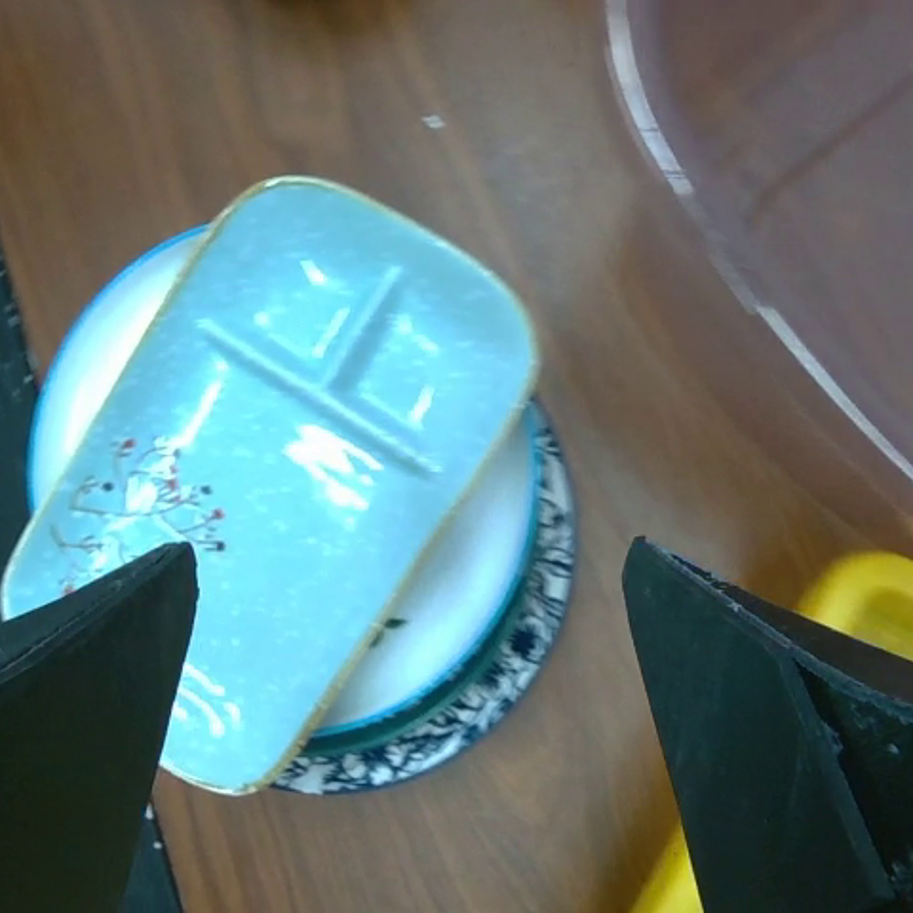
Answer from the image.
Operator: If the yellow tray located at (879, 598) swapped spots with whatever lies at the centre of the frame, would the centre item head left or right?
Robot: Right
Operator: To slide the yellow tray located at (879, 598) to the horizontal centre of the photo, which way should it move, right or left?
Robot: Left
